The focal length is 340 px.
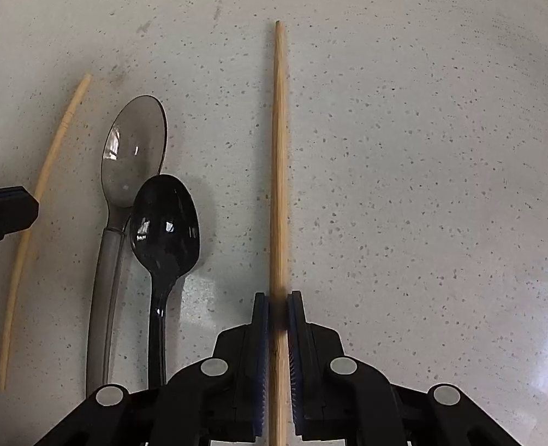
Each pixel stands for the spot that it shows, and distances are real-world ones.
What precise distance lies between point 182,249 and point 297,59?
10.1 cm

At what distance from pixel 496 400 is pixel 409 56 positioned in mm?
176

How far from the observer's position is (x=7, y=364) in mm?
144

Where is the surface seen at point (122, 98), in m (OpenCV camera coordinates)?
(-0.078, -0.064, 0.152)

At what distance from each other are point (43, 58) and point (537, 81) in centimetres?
30.3

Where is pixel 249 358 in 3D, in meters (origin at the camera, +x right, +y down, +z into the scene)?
(-0.007, 0.036, 0.085)

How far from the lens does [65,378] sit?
0.141 m

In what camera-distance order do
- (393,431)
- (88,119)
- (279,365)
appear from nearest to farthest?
(393,431)
(279,365)
(88,119)

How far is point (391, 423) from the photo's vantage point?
5.8 centimetres

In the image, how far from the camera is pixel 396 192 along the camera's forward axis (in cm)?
13.5

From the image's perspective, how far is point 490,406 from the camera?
122mm

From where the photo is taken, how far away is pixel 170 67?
0.496ft

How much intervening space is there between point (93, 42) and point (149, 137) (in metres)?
0.093

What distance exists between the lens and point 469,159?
0.437 feet

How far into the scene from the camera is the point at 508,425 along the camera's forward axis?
0.394 ft

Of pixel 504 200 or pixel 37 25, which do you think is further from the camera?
pixel 37 25

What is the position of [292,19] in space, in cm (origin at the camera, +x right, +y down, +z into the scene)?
(0.9, -10.2, 14.7)

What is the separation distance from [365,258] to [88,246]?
0.132 m

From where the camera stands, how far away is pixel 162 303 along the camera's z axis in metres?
0.136

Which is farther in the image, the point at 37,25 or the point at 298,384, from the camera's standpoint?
the point at 37,25

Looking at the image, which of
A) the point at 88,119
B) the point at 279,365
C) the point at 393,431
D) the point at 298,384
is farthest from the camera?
the point at 88,119

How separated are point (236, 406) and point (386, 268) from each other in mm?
88

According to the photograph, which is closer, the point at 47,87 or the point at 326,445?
the point at 326,445
